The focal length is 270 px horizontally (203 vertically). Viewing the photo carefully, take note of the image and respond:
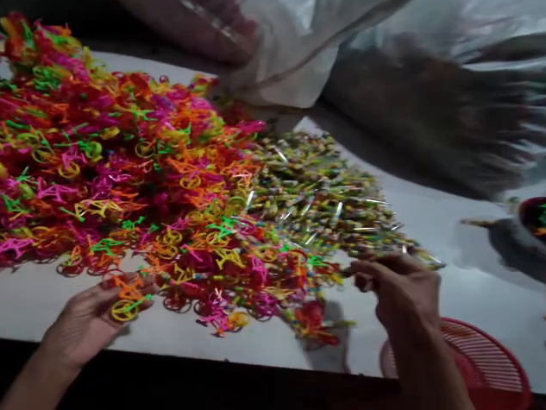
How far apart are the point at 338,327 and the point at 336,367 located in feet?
0.217

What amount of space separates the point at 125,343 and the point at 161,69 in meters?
0.940

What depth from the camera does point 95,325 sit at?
22.5 cm

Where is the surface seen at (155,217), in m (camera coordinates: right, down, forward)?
(-0.181, 0.023, 0.408)

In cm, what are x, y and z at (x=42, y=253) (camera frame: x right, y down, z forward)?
(-32.8, 8.9, 31.3)

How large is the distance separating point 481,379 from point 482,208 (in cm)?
45.1

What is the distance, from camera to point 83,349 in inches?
7.84

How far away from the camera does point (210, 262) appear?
0.350m

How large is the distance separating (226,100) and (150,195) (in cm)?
50.9

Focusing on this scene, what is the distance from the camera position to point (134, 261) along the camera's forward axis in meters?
0.373

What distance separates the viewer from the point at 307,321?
15.58 inches

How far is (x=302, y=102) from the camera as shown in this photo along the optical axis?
73.0 cm

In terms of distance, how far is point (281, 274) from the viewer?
42.4 cm

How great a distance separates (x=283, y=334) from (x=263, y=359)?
0.175 ft

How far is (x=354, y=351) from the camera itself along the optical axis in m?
0.405

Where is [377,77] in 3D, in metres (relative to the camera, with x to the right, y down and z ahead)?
(0.192, -0.345, 0.756)

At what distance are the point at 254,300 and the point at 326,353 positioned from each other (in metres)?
0.125

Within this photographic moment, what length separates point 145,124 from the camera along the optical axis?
39.3 centimetres
